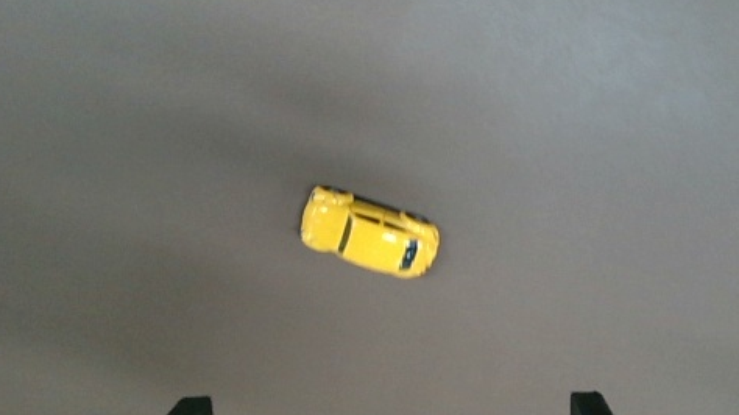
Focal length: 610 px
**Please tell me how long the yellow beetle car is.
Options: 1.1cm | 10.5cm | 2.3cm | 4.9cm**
10.5cm

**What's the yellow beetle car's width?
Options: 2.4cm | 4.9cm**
4.9cm

